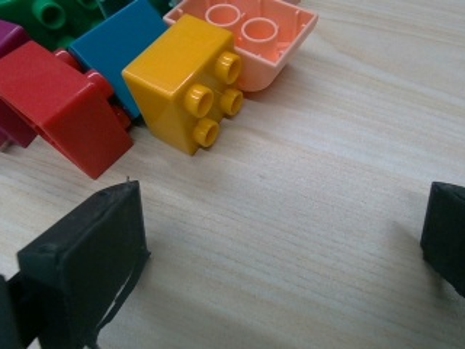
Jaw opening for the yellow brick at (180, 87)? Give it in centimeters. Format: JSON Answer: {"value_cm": 4.0}
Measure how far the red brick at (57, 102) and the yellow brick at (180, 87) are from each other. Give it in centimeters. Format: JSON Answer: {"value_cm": 3.4}
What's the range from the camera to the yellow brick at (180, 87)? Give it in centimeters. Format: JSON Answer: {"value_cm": 8.8}
